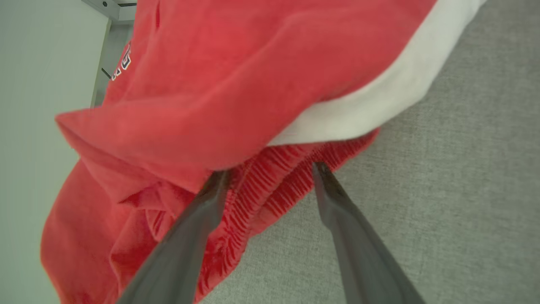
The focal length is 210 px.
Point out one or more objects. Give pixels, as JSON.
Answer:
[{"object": "garment", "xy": [211, 84]}]

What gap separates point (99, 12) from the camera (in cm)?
48.6

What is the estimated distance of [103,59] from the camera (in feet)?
1.716

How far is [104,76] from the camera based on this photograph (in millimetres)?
535

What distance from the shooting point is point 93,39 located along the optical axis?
48.8 centimetres

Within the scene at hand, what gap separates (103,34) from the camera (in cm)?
50.7

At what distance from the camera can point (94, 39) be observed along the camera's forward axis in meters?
0.492

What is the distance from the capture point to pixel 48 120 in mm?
435
